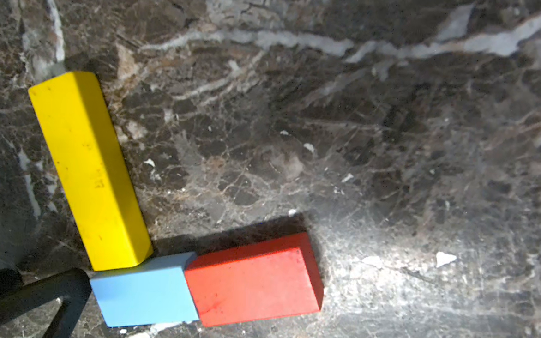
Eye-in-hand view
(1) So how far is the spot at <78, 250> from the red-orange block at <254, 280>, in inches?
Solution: 4.7
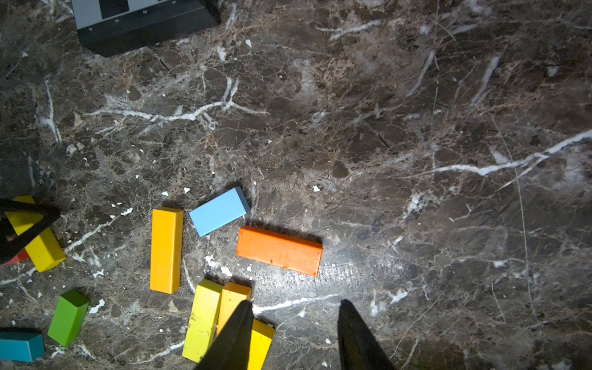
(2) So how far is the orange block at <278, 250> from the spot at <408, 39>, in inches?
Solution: 8.8
